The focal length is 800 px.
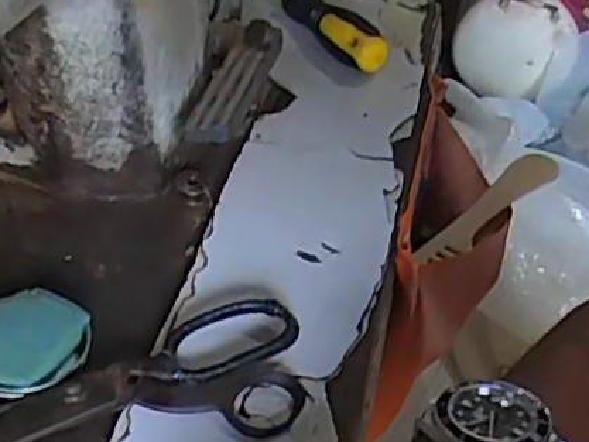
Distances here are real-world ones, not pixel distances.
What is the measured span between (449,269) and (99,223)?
21.5 centimetres

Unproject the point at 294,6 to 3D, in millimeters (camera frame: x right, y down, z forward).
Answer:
(0, -161, 609)

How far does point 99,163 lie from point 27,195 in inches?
1.91

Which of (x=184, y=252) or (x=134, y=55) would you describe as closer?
(x=134, y=55)

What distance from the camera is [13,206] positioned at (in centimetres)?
43.3

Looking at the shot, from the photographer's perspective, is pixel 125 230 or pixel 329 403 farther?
pixel 125 230

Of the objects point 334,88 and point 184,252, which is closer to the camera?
point 184,252

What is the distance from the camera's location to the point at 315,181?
0.469m

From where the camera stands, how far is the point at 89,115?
40.0 cm

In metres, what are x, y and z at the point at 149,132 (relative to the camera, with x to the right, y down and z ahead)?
(-0.076, -0.046, 0.419)

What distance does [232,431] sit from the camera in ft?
1.107

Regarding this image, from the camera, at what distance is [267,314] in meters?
0.378

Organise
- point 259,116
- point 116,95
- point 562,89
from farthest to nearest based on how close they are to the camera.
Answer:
point 562,89
point 259,116
point 116,95

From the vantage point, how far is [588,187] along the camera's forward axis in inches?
59.38

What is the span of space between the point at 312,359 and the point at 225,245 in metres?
0.082

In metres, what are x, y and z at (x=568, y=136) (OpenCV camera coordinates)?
(0.543, -0.168, 1.610)

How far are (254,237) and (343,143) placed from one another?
4.33 inches

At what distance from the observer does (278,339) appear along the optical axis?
36.5cm

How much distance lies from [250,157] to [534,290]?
2.067ft

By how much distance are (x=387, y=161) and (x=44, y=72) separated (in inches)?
8.35

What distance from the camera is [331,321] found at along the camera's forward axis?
15.36 inches

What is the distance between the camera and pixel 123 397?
1.116ft

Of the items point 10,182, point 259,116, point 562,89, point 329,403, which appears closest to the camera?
point 329,403
